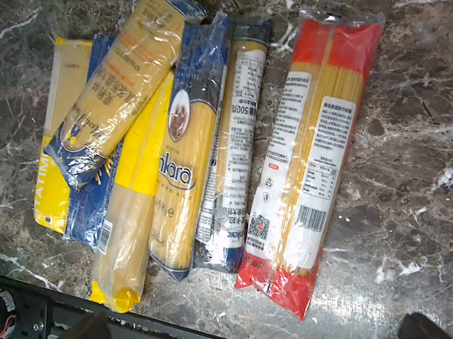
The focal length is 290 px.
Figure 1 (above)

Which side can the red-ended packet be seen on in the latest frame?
right
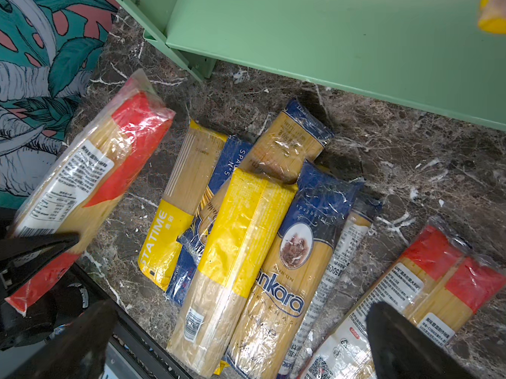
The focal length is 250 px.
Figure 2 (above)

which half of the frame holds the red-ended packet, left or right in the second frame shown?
left
